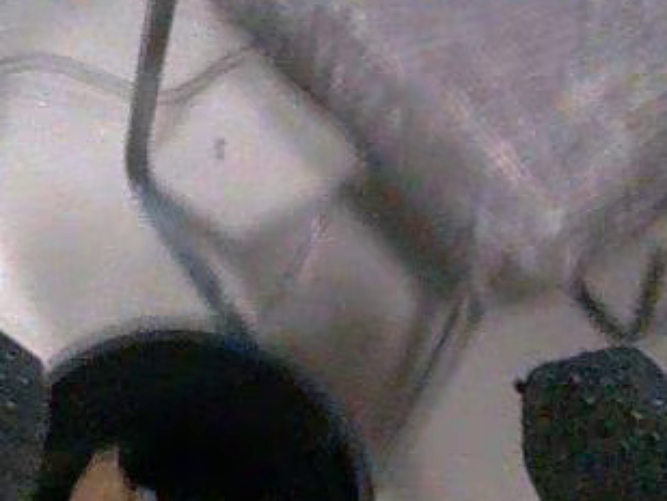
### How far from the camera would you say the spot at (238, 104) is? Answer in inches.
41.4 in

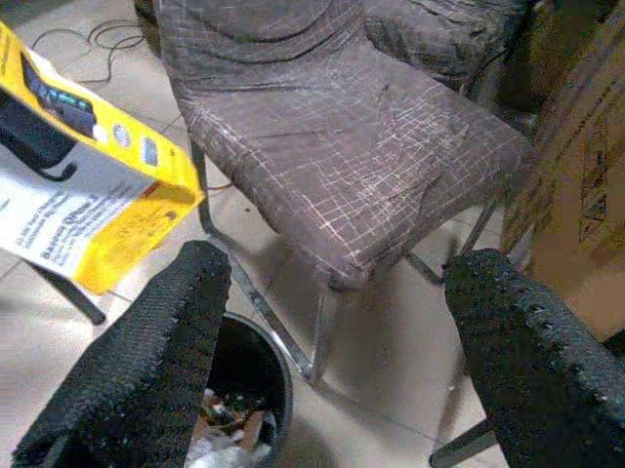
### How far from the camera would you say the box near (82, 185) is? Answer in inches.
8.7 in

